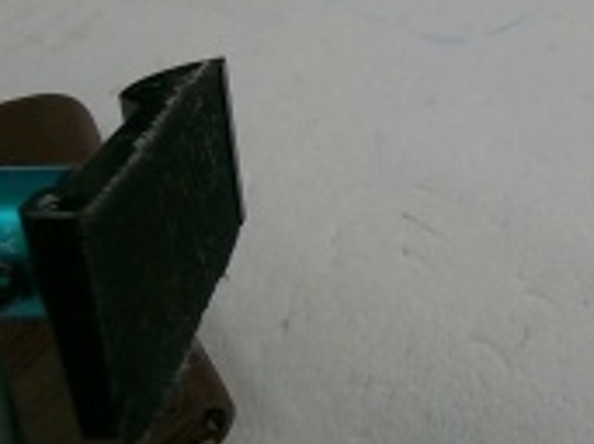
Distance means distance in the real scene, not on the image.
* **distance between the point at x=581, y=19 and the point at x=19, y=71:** 0.18 meters
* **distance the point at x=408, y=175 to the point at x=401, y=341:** 0.05 meters
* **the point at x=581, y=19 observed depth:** 0.24 meters
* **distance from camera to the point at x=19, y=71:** 0.24 meters
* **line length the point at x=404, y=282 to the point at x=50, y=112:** 0.10 meters
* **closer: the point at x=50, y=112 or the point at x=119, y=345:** The point at x=119, y=345
